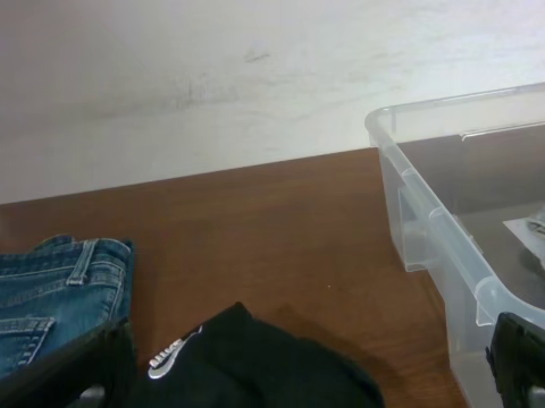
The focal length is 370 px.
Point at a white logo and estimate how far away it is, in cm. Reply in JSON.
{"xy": [162, 362], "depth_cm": 23.4}
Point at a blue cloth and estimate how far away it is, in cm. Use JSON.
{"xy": [34, 298], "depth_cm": 32.9}
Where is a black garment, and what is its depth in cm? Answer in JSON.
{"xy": [245, 366], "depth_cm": 23.8}
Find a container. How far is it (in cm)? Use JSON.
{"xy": [483, 152], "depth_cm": 36.5}
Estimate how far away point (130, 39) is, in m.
0.535
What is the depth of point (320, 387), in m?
0.224
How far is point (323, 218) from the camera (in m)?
0.460
